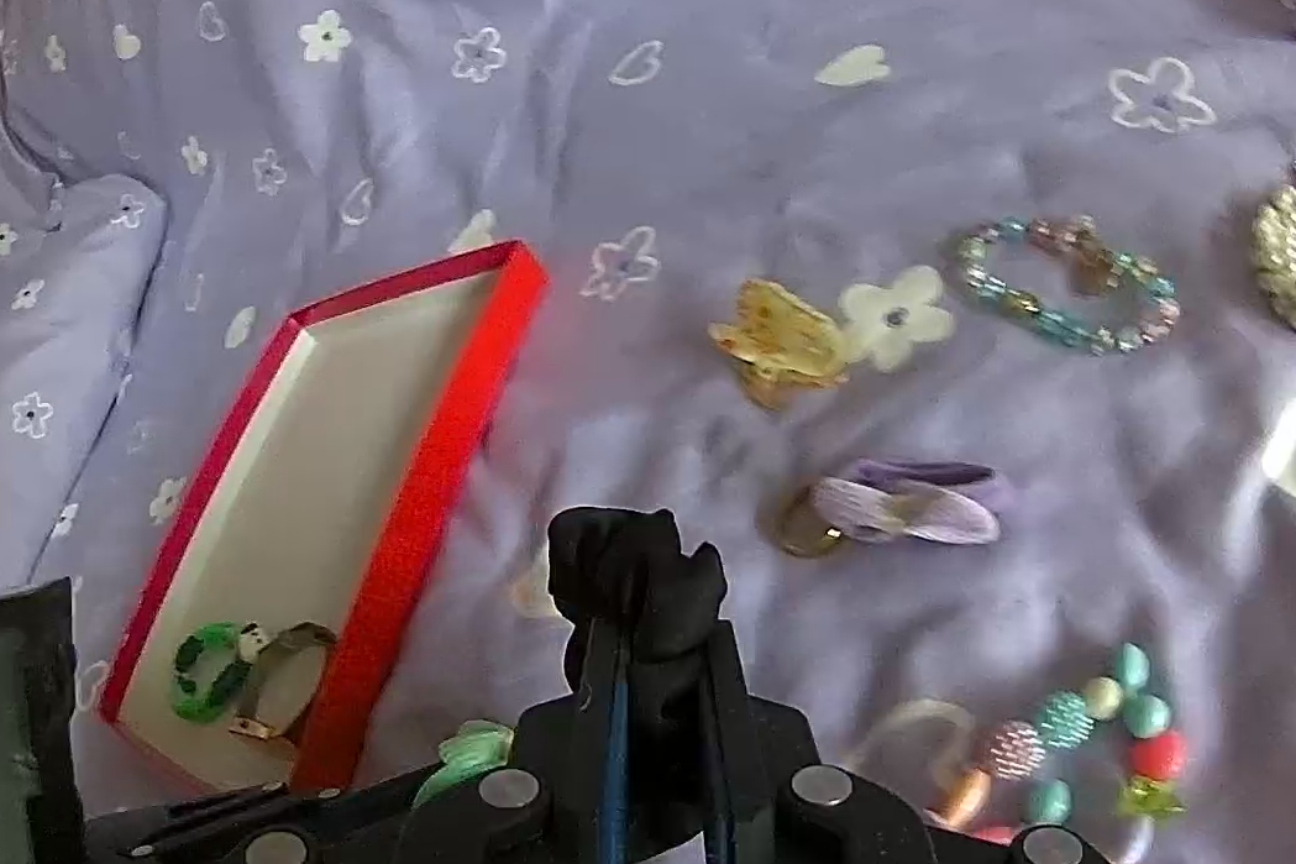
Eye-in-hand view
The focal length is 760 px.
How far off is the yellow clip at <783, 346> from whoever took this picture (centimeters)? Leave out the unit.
23.4

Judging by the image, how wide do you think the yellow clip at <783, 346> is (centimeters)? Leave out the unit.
3.1

